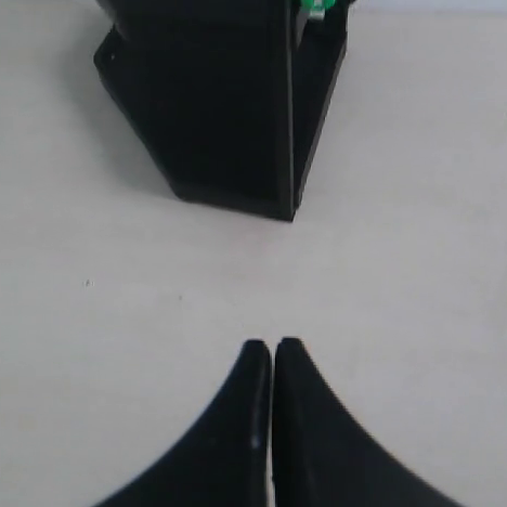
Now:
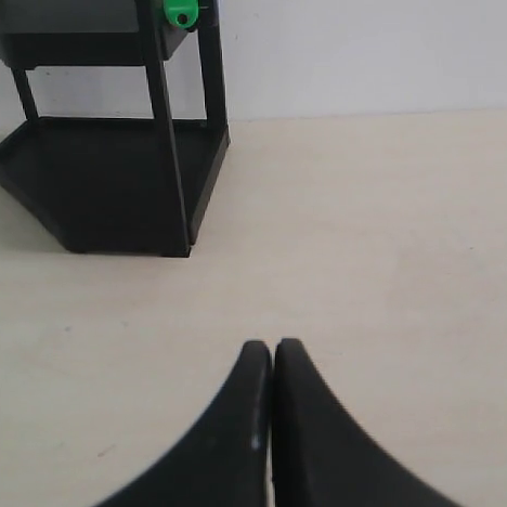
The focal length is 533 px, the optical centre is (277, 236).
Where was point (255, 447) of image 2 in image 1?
on the gripper
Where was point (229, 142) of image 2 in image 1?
[345, 54]
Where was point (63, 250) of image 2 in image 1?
[172, 195]
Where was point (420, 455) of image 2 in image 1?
[491, 501]
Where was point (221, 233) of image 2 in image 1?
[327, 193]
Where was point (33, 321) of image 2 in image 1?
[148, 280]
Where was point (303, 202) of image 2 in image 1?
[420, 158]
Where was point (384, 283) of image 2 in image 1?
[491, 289]
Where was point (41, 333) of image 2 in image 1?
[156, 296]
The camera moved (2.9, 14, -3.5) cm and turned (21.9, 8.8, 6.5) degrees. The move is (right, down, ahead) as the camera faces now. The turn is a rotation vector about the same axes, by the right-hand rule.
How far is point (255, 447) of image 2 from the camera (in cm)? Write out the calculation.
Same point in image 1: it moves with the camera, so can't triangulate
Estimated depth ≈ 7.5 cm
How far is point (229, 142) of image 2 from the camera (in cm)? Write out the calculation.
Same point in image 1: (345, 54)
Lens distortion: small
Without the rotation = (345, 54) rotated by (-21.9, -8.8, -6.5) degrees = (252, 263)
Shift in y = 263 - 142 = 121 px
Pixels from centre = 263 - 236 = 27 px
Depth = (focal length × move down - pixels from centre × move ahead) / shift = (533 × 14 - 27 × (-3.5)) / 121 = (7462 - (-94.5)) / 121 = 7556.5 / 121 = 62.5 cm
